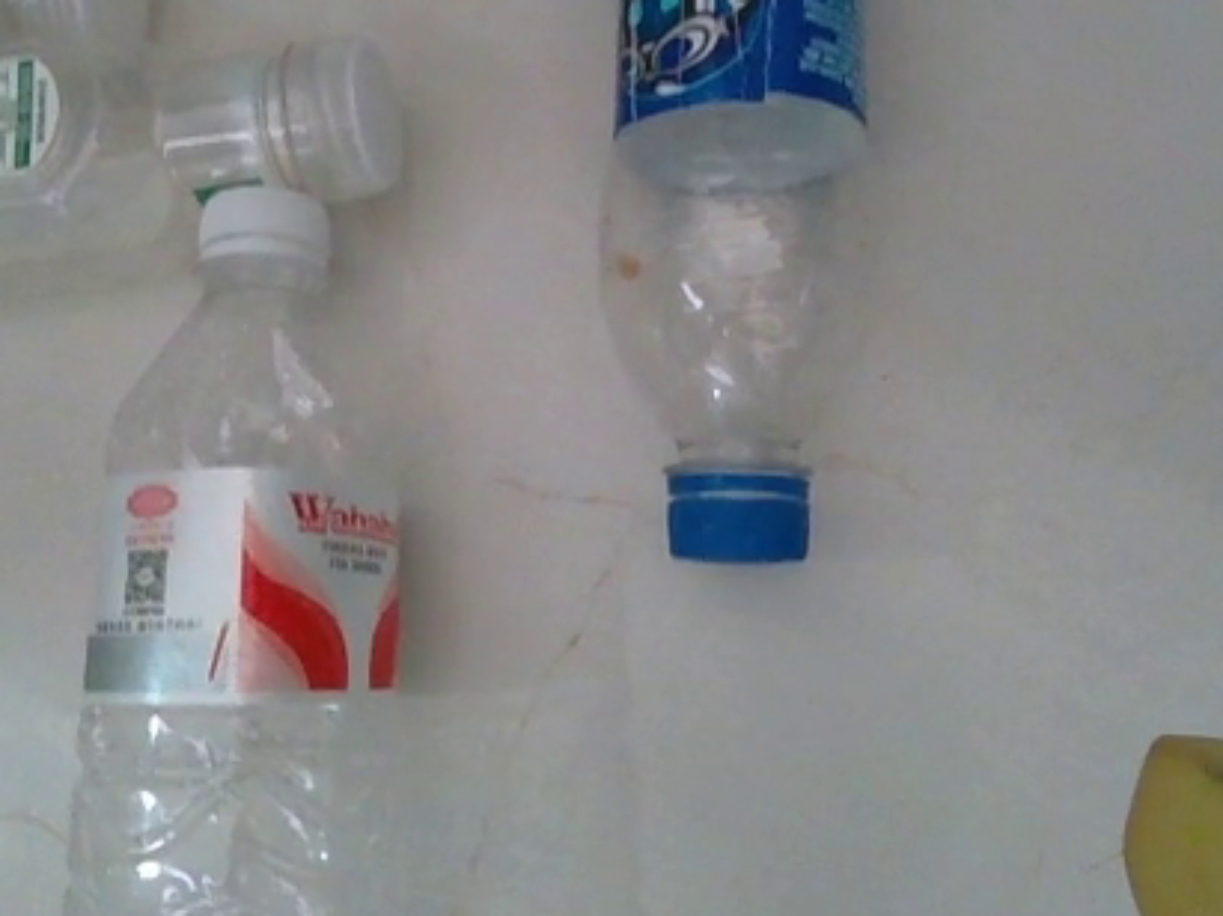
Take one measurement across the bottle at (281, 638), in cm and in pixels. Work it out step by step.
Real size ≈ 6.4 cm
Endpoints: (91, 635), (394, 641)
Size in the image = √((394 − 91)² + (641 − 635)²) = 303 px
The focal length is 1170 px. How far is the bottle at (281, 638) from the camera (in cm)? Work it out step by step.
Distance from the camera = focal length × real size ÷ size in the image = 1170 × 6.4 ÷ 303 = 24.7 cm
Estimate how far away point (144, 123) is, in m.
0.289
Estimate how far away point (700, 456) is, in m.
0.251
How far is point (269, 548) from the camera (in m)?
0.241
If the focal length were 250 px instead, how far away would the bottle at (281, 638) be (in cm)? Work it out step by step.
Distance from the camera = focal length × real size ÷ size in the image = 250 × 6.4 ÷ 303 = 5.3 cm
